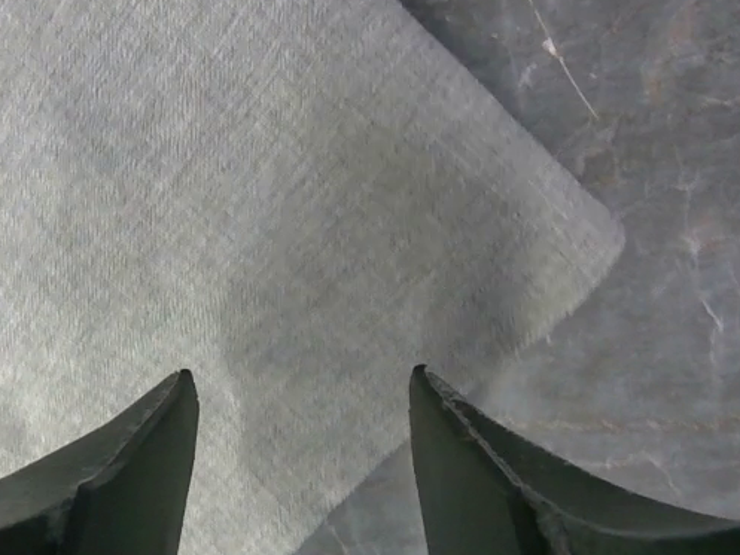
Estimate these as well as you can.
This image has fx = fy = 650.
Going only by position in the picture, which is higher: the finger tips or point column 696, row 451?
The finger tips.
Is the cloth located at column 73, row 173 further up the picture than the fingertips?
Yes.
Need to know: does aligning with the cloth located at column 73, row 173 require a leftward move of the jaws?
Yes.
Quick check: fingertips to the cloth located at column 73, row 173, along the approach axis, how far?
49 mm.
